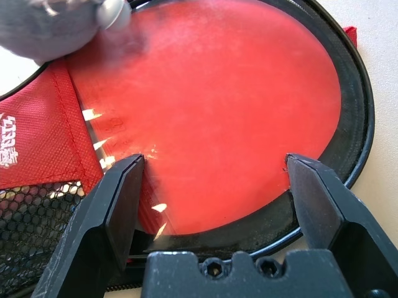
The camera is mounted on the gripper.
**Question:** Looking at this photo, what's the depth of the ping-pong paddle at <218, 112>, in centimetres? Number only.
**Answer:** 13.5

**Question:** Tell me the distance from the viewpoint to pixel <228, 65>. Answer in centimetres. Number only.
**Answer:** 14.8

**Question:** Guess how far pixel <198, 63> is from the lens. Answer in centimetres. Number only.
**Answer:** 14.8

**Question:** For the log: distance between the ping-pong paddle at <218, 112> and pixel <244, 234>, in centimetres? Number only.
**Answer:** 6.5

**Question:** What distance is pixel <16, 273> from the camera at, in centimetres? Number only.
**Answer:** 10.2

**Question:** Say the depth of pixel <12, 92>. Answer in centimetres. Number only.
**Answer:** 13.6

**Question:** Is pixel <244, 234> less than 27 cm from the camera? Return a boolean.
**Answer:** True

